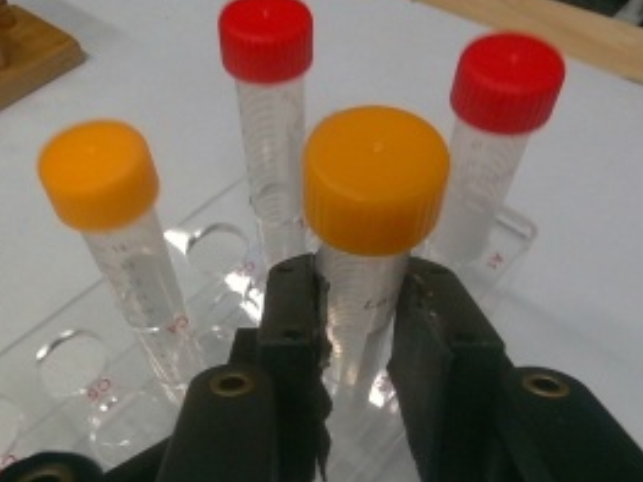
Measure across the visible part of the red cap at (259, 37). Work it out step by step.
Physical size ~ 1.9 cm
Opposite edges: (221, 37), (311, 37)
Size in the image = 311 - 221 = 90 px
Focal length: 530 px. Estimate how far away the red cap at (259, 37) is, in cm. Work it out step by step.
Depth = focal length * physical size / size in the image = 530 * 1.9 / 90 = 11.2 cm
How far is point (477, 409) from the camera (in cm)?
7.6
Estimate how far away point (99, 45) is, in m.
0.335
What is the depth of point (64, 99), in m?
0.304
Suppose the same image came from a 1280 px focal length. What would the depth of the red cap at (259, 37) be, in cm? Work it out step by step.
Depth = focal length * physical size / size in the image = 1280 * 1.9 / 90 = 27.0 cm
